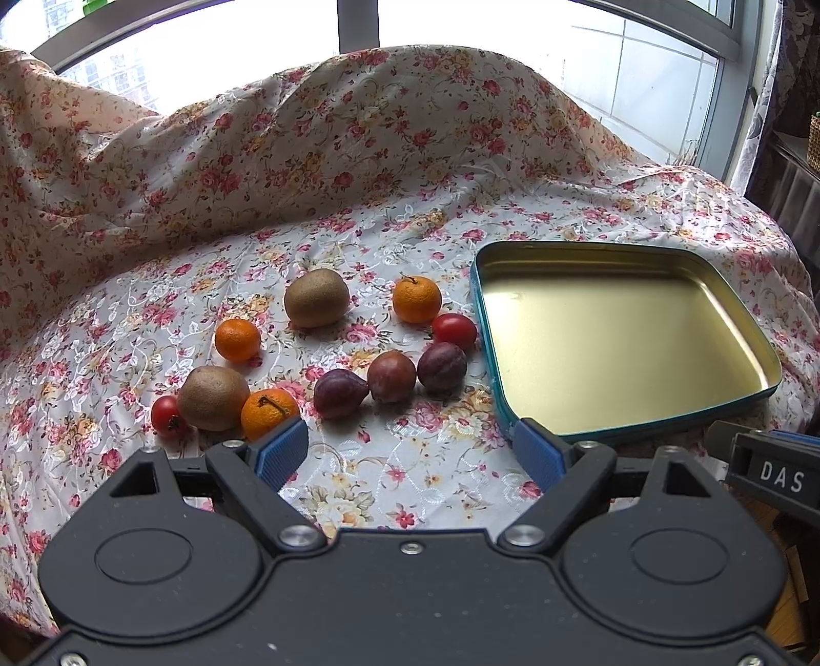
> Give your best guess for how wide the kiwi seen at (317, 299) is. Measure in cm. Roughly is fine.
6 cm
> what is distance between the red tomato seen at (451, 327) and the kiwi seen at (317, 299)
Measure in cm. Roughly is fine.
11 cm
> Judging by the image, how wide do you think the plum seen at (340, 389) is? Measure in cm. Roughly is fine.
3 cm
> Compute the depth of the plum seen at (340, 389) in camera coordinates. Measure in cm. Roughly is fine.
26 cm
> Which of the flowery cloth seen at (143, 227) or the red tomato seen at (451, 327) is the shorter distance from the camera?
the red tomato
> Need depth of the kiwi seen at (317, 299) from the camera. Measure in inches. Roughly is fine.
12 in
